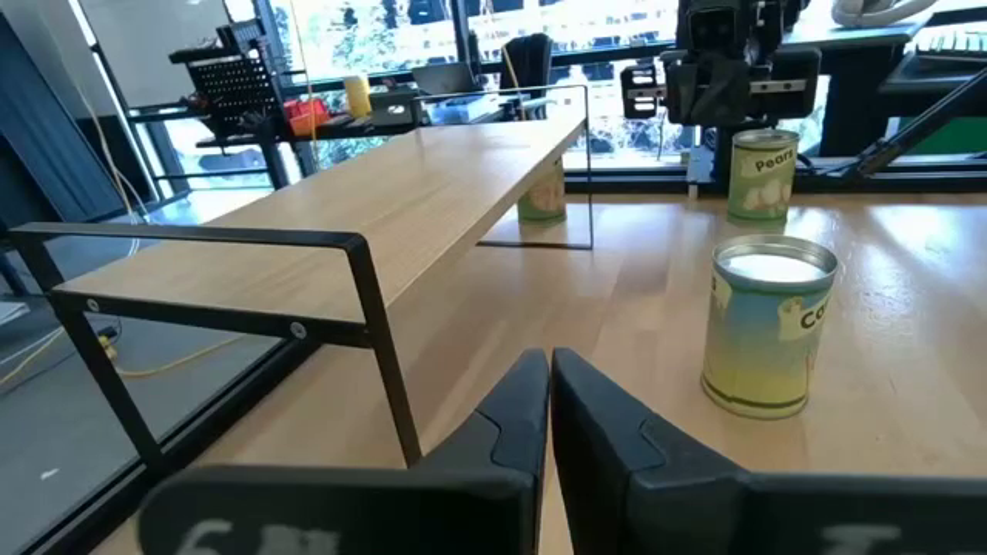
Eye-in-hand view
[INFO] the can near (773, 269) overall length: 12 cm
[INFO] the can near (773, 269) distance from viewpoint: 30 cm
